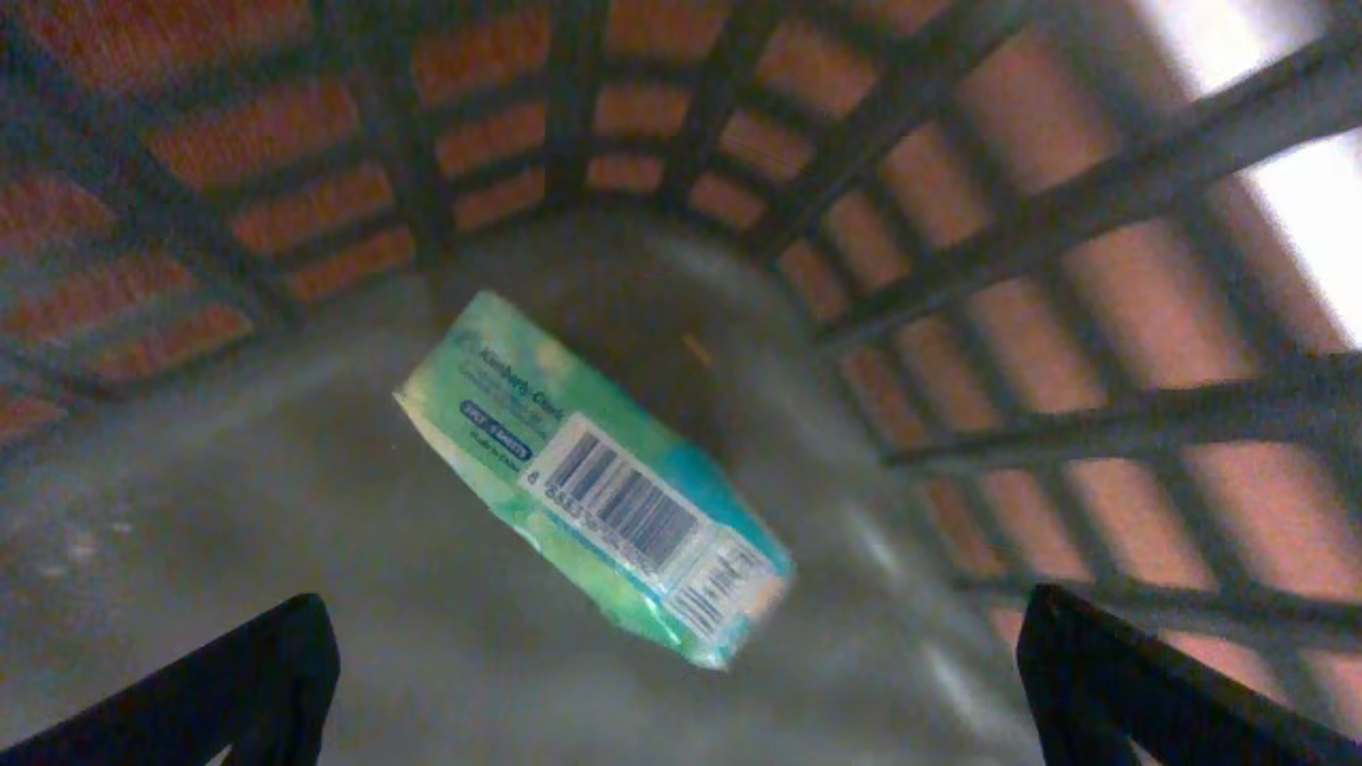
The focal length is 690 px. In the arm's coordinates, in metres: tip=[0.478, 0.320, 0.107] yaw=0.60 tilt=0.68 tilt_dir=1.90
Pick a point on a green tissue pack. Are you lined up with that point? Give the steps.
Green tissue pack: at (607, 490)
Where the gripper would land if it went straight down: (644, 604)
Offset right in the picture ≈ -0.008 m
Offset up in the picture ≈ 0.020 m
Picture right, in the arm's axes = (cos(yaw), sin(yaw)) = (cos(0.60), sin(0.60)) = (0.825, 0.565)
Picture up, in the arm's axes = (-sin(yaw), cos(yaw)) = (-0.565, 0.825)
Move = offset right × picture right + offset up × picture up = -0.008 × (0.825, 0.565) + 0.020 × (-0.565, 0.825) = (-0.018, 0.012) m
New position = tip + move = (0.478, 0.320) + (-0.018, 0.012) = (0.460, 0.332) m
Distance to move = √((-0.018)² + 0.012²) = 0.022 m
Lined up (within 0.02 m)? 0.022 ≥ 0.02, so no
